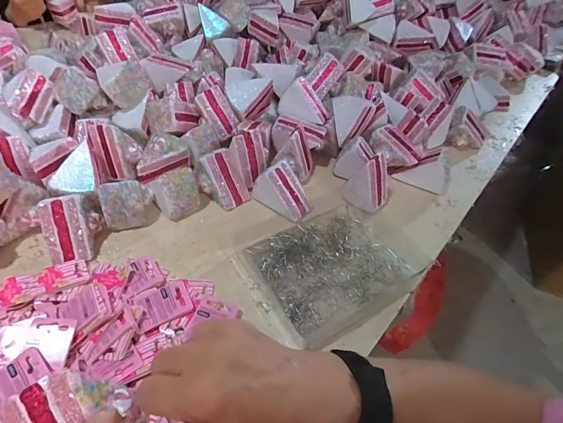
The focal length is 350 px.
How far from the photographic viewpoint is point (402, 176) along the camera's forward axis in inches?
25.88

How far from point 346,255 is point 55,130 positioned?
0.495 m

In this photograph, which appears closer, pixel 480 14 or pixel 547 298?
pixel 480 14

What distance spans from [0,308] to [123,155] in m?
0.259

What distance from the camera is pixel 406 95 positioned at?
0.749 meters

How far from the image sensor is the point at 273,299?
451 mm

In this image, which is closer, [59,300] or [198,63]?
[59,300]

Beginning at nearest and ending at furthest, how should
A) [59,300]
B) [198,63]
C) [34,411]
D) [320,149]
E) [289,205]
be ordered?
[34,411] → [59,300] → [289,205] → [320,149] → [198,63]

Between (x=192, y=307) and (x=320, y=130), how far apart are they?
0.386 m

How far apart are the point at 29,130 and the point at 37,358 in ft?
1.258

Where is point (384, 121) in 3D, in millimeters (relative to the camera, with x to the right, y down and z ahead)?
(199, -172, 673)

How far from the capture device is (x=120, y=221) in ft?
1.626

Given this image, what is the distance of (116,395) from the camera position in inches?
9.23

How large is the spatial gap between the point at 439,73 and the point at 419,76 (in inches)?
6.26

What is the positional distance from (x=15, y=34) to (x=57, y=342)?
925 mm

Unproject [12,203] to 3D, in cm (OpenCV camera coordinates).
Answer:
(-35.9, -1.1, 46.7)

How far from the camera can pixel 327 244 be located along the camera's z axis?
1.725 feet

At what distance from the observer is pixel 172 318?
1.337 feet

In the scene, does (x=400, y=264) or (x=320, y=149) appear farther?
(x=320, y=149)

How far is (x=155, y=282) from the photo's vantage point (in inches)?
17.60

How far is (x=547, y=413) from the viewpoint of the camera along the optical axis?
269 millimetres

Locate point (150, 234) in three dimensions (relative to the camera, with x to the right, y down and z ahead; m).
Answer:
(-0.193, 0.033, 0.517)

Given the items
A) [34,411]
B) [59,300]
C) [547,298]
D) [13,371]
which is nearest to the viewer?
[34,411]
